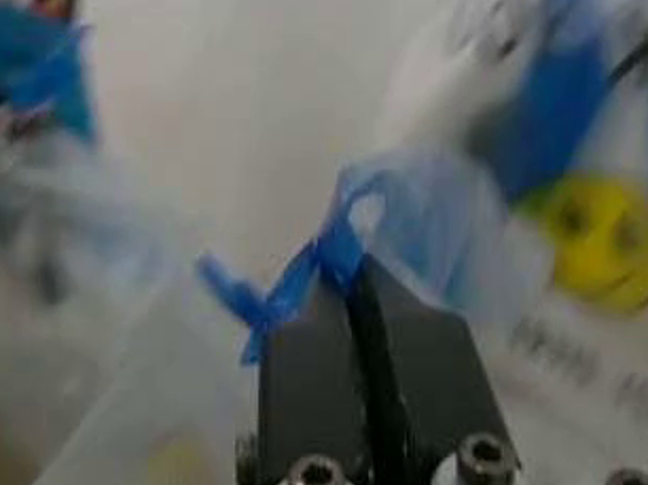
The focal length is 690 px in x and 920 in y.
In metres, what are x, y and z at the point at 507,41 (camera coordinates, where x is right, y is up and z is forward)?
(0.114, 0.094, 0.445)

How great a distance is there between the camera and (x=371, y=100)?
54.0 cm

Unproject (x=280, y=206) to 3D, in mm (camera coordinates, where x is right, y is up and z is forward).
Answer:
(-39, 23, 603)

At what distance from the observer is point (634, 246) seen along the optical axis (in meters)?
0.395

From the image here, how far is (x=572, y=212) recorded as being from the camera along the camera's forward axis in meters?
0.421

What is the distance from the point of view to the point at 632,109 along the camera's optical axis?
1.311 ft

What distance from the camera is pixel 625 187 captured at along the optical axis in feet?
1.316

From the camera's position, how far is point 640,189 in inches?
15.55

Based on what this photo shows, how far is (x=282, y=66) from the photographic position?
0.612 m

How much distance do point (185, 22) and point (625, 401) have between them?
0.516 metres

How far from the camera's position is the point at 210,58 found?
689mm

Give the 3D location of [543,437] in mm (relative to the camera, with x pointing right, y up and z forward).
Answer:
(132, -88, 420)

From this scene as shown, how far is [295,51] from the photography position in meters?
0.602
